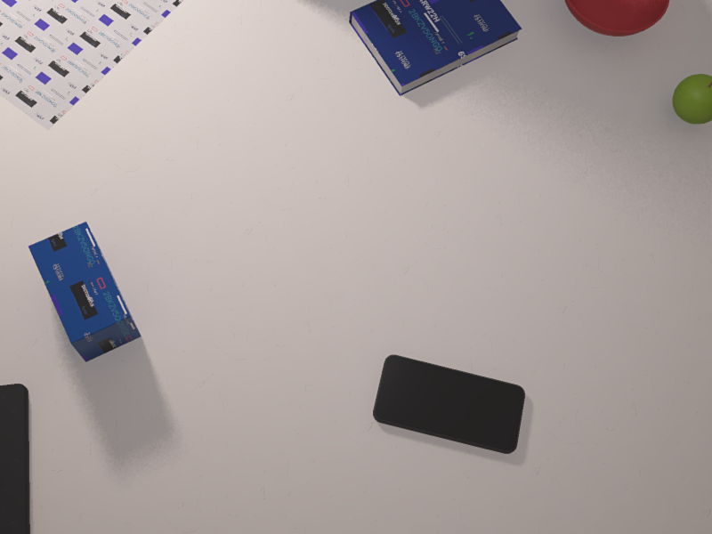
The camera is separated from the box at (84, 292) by 86 cm.
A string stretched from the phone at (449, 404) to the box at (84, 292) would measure 39 cm.
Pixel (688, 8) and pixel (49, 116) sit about 81 cm from each other.
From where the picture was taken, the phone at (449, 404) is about 91 cm away.
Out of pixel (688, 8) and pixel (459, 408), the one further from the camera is pixel (688, 8).
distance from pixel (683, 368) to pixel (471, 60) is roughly 44 cm
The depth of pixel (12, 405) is 88 cm.
